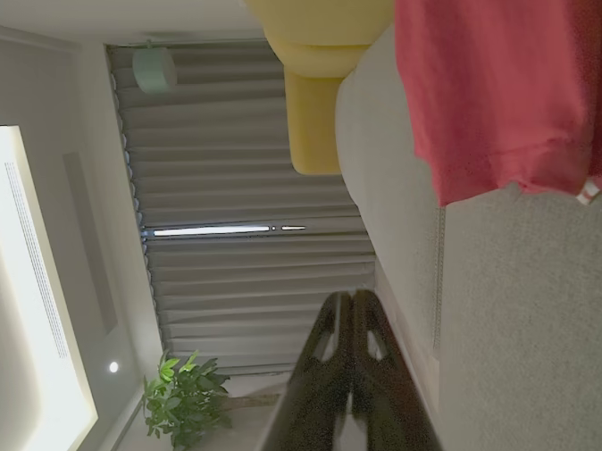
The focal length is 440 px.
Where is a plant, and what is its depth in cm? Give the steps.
Location: (186, 393)
Edges: (149, 434), (220, 374)
Apparent span = √((220 - 149)² + (434 - 374)²) = 93 px
Real span ≈ 70.1 cm
Distance from the camera = focal length × real span / apparent span = 440 × 70.1 / 93 = 331.7 cm
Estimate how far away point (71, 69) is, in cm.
321.3
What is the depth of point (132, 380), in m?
4.05
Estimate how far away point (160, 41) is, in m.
3.17
